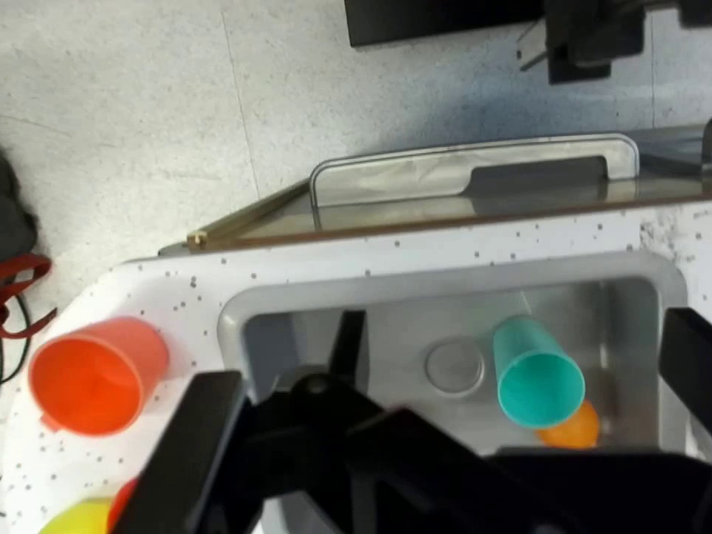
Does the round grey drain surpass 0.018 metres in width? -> Yes
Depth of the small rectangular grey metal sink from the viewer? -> 0.289 metres
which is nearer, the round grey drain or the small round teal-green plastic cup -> The small round teal-green plastic cup
